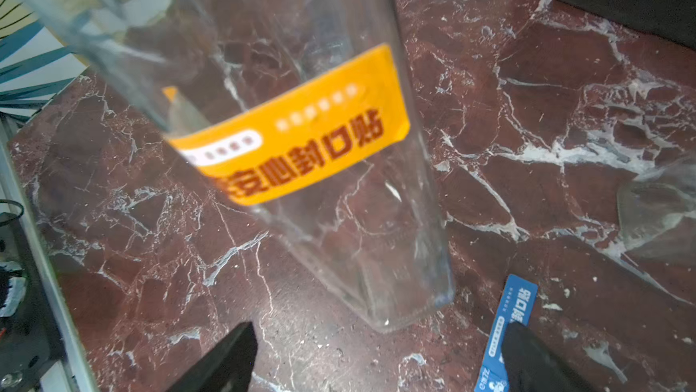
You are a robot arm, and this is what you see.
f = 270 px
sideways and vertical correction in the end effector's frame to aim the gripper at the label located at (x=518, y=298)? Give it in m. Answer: 0.102 right / 0.071 down
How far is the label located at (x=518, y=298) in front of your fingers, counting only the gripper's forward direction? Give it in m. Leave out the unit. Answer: 0.080
